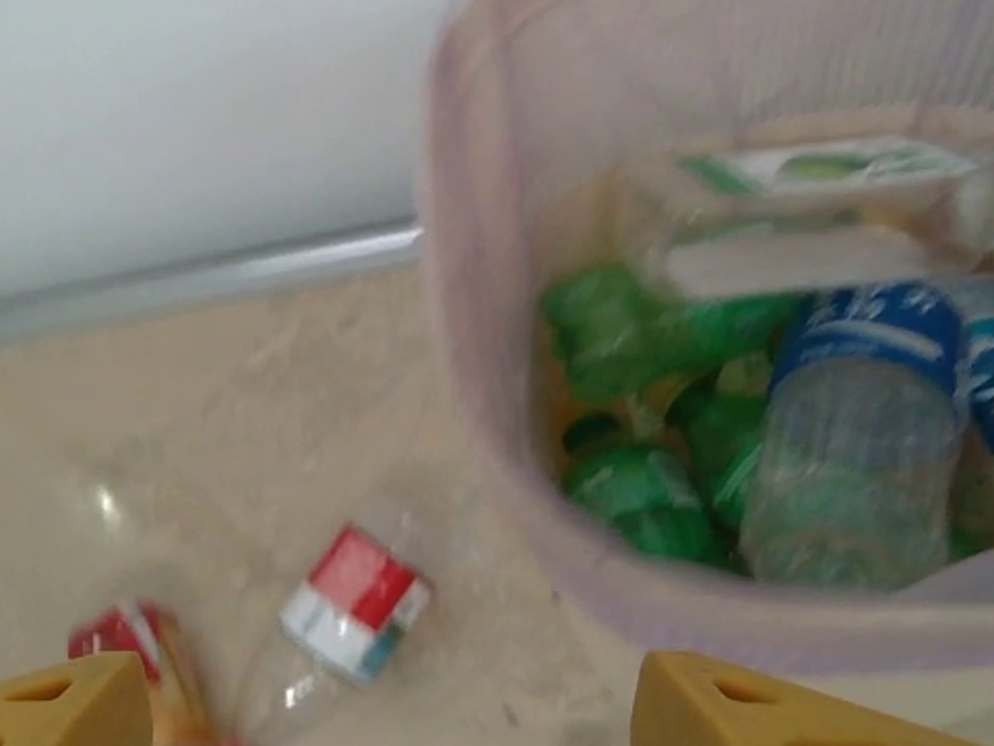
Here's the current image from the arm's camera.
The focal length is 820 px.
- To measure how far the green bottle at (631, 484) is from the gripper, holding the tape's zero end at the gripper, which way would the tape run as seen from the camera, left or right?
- right
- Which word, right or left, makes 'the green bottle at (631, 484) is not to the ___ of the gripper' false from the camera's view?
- right
